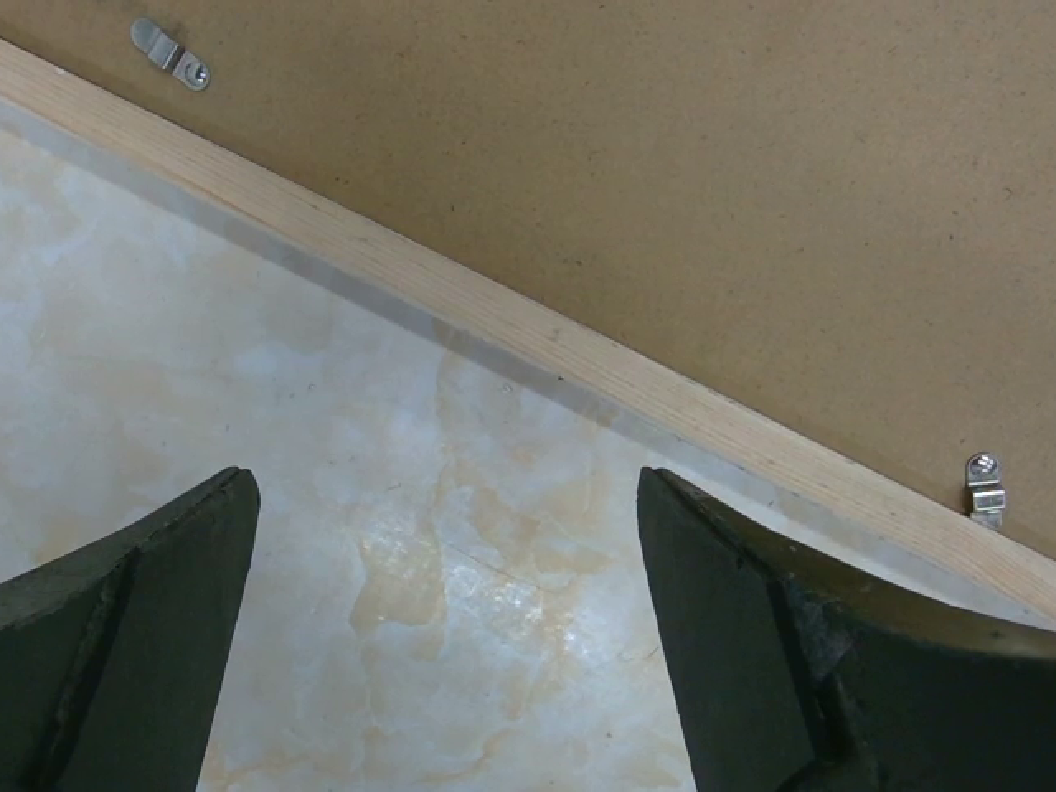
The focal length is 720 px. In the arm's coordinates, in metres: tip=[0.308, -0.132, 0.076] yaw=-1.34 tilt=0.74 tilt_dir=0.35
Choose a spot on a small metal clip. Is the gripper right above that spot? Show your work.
Small metal clip: at (980, 471)
Spot straight below the gripper: (469, 434)
Gap right in the image ≈ 0.139 m
Gap up in the image ≈ -0.006 m
Image right, in the arm's axes = (cos(yaw), sin(yaw)) = (cos(-1.34), sin(-1.34)) = (0.229, -0.973)
Image up, in the arm's axes = (-sin(yaw), cos(yaw)) = (0.973, 0.229)
Move = gap right × image right + gap up × image up = 0.139 × (0.229, -0.973) + (-0.006) × (0.973, 0.229) = (0.026, -0.137) m
Goal = tip + move = (0.308, -0.132) + (0.026, -0.137) = (0.334, -0.269) m
Length of the move = √(0.026² + (-0.137)²) = 0.139 m
Lined up (within 0.02 m)? 0.139 ≥ 0.02, so no
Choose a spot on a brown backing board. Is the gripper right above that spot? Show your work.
Brown backing board: at (806, 188)
Spot straight below the gripper: (469, 434)
Gap right in the image ≈ 0.087 m
Gap up in the image ≈ 0.068 m
Image right, in the arm's axes = (cos(yaw), sin(yaw)) = (cos(-1.34), sin(-1.34)) = (0.229, -0.973)
Image up, in the arm's axes = (-sin(yaw), cos(yaw)) = (0.973, 0.229)
Move = gap right × image right + gap up × image up = 0.087 × (0.229, -0.973) + 0.068 × (0.973, 0.229) = (0.086, -0.069) m
Goal = tip + move = (0.308, -0.132) + (0.086, -0.069) = (0.394, -0.201) m
Length of the move = √(0.086² + (-0.069)²) = 0.110 m
Lined up (within 0.02 m)? 0.110 ≥ 0.02, so no
